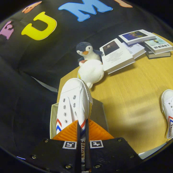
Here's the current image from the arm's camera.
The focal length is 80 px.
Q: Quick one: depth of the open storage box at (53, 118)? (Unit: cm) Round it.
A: 30 centimetres or so.
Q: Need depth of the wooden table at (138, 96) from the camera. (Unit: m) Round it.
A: Close to 0.29 metres.
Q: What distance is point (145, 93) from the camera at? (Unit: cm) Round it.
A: That's 27 centimetres.
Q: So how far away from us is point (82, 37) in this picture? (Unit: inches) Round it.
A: Close to 22 inches.
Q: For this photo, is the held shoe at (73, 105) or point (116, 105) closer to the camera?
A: The nearer one is the held shoe at (73, 105).
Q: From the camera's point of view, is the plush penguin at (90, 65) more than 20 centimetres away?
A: yep
